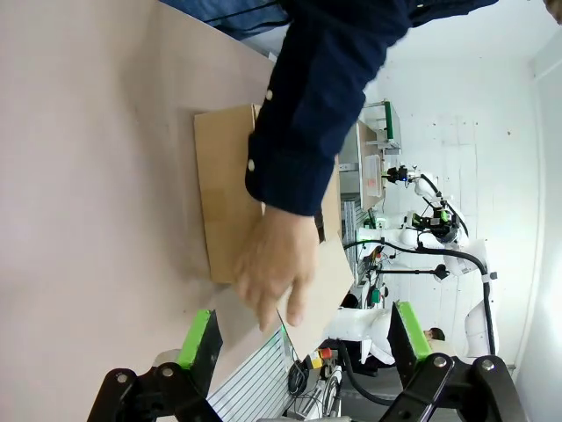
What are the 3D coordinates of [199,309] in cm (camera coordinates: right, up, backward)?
(-12.0, -13.7, -44.8)

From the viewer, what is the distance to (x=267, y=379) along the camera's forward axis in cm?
91.7

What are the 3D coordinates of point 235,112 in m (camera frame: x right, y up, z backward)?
(-0.060, 0.137, -0.407)

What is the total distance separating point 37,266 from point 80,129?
5.63 inches

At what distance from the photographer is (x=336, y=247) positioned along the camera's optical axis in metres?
0.698

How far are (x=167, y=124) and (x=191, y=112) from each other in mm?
56

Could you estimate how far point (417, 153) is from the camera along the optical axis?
3.647m

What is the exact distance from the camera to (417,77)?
346.2cm

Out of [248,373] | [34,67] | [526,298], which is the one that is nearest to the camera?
[34,67]

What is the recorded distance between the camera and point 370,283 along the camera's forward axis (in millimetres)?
2391

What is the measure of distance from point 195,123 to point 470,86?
393.9 cm

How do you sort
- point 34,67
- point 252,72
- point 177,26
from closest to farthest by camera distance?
point 34,67
point 177,26
point 252,72

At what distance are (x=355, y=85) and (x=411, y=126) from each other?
12.317 ft

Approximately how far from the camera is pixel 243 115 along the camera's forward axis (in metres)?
0.404

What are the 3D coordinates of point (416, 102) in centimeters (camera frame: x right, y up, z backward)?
(167.4, 139.8, -353.3)

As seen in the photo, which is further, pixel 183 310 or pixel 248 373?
pixel 248 373

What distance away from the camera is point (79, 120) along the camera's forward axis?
0.272 m

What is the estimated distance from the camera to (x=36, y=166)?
232mm

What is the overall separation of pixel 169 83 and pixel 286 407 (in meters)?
1.114

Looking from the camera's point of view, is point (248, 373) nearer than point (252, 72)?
No

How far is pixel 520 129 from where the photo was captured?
2.991 meters

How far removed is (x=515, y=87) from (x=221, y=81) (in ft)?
13.275
